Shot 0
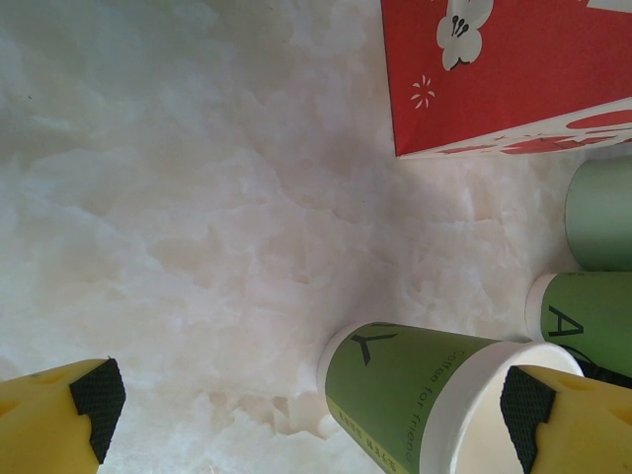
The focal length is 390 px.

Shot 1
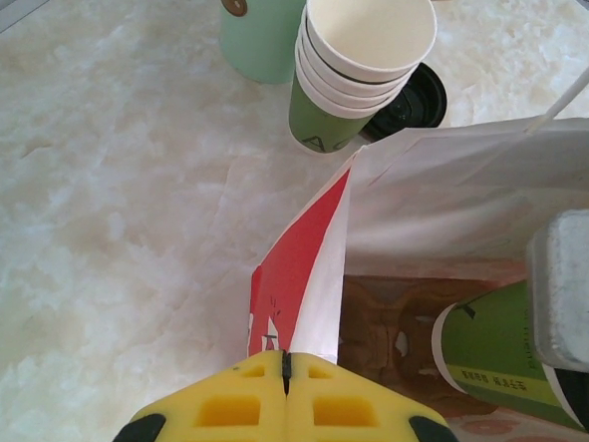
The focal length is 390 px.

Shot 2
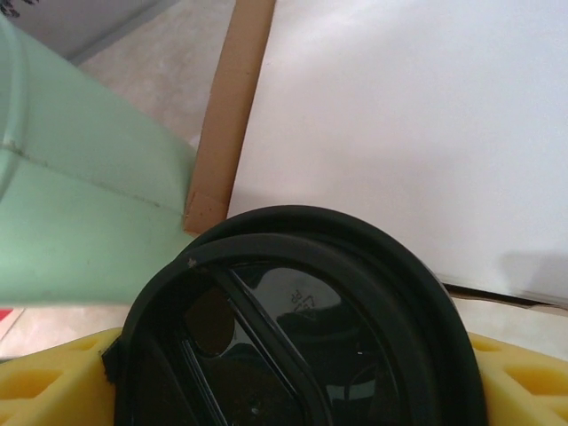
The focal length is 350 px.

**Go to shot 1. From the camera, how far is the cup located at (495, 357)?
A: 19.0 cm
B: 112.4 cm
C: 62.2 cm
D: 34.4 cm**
A

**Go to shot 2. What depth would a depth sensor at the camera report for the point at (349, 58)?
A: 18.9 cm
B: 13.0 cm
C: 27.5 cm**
A

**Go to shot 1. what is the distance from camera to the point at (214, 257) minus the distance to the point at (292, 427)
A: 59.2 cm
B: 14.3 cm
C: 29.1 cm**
C

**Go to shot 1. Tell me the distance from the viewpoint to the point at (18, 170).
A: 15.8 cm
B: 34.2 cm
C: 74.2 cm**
B

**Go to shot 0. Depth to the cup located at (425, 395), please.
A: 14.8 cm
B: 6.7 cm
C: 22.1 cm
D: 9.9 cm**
A

